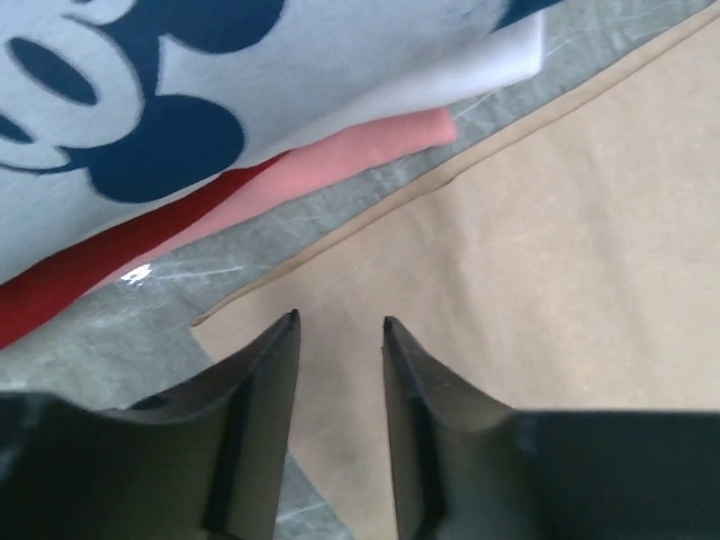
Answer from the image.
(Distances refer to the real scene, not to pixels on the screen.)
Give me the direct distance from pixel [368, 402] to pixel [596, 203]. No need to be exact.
161 millimeters

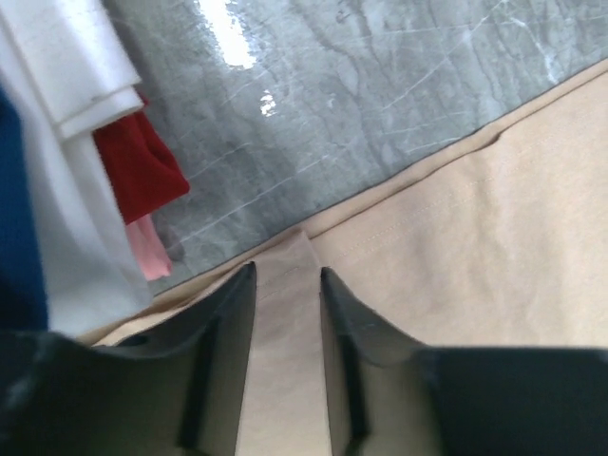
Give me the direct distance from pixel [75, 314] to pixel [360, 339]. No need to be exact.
71 millimeters

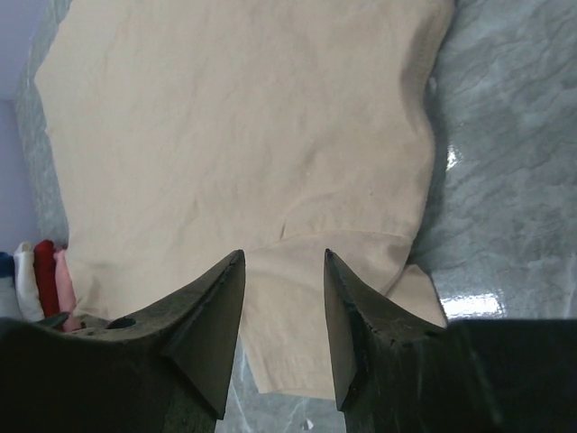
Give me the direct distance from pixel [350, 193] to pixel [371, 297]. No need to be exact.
146 millimeters

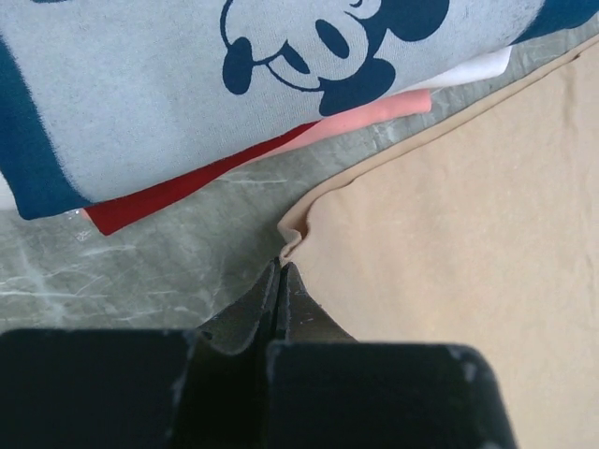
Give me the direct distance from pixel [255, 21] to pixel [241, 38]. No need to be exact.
7 millimeters

